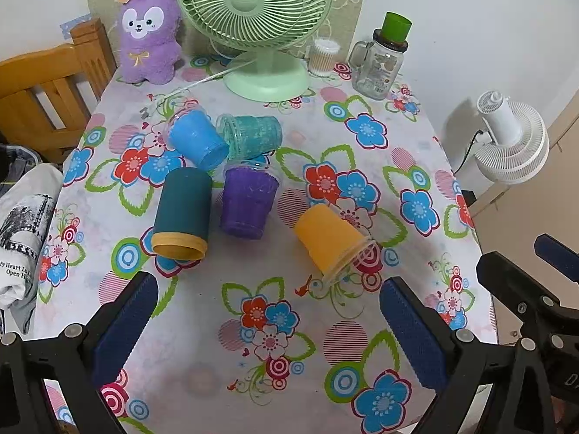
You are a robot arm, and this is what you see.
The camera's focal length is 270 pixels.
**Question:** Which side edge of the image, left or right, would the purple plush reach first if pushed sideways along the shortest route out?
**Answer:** left

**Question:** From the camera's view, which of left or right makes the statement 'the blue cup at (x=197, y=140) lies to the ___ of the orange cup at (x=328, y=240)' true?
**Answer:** left

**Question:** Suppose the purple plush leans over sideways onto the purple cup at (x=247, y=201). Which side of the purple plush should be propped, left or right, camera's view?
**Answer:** right

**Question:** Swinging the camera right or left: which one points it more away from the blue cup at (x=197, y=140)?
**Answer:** right

